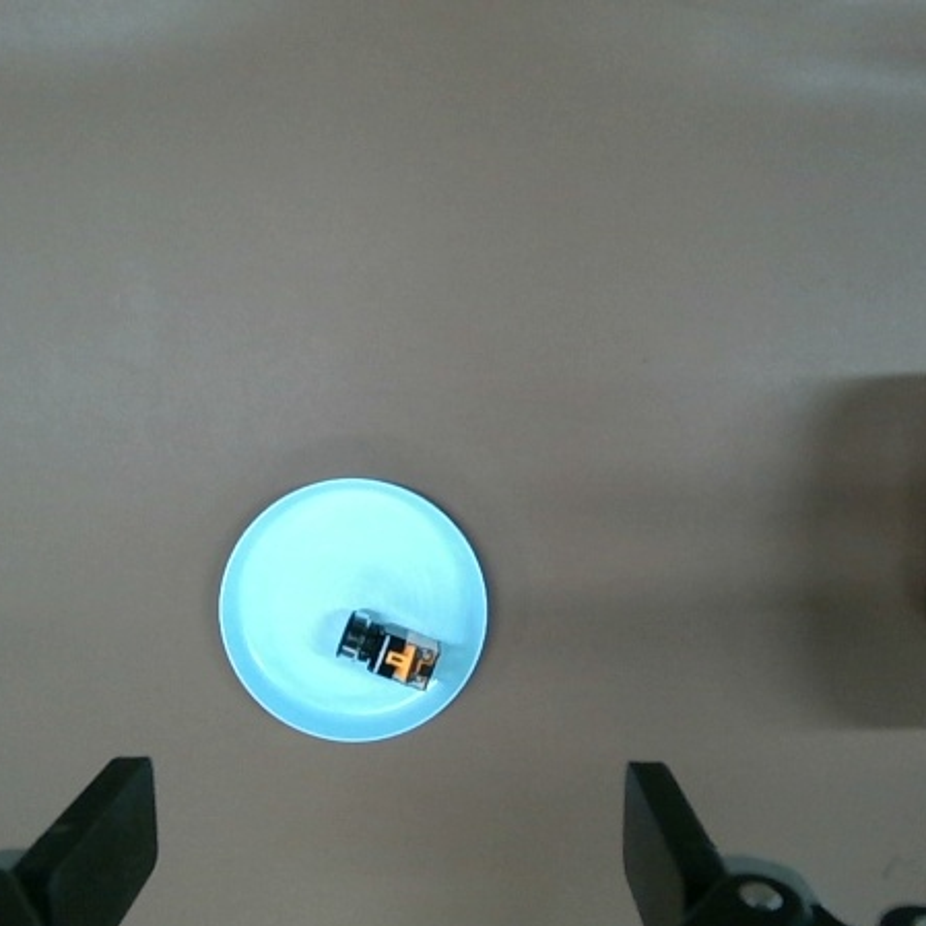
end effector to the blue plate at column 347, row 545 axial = 40.5 centimeters
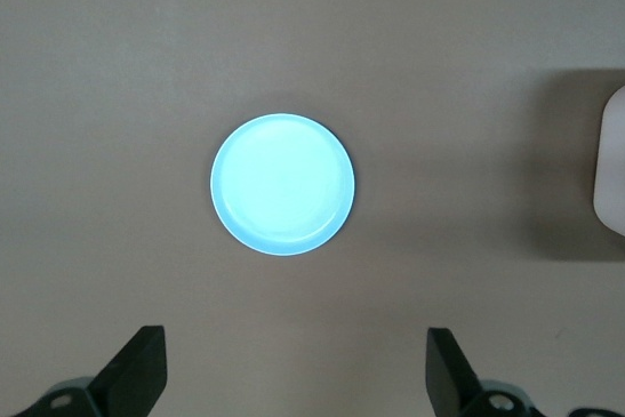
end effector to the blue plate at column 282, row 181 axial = 42.9 centimeters
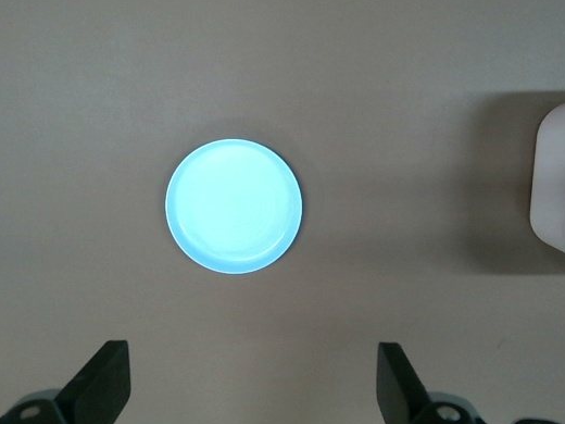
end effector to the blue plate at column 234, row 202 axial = 43.0 centimeters
